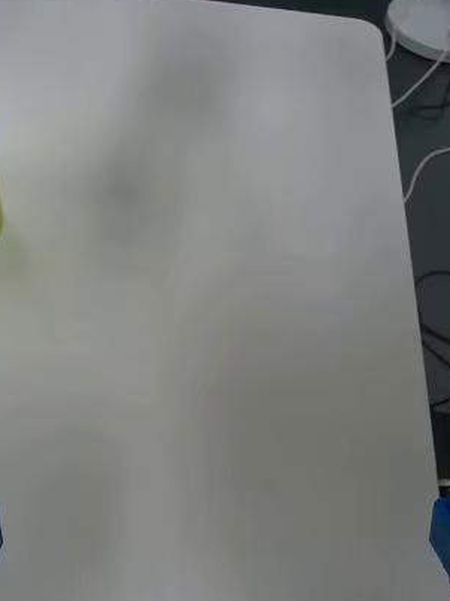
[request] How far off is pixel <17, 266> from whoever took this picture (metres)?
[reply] 0.590
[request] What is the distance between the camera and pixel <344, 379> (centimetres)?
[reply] 54.1
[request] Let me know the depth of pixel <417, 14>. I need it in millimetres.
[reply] 2438
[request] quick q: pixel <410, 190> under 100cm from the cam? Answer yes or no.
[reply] No.
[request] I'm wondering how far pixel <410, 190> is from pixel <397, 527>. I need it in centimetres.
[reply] 156.3
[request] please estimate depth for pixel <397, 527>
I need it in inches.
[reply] 18.0
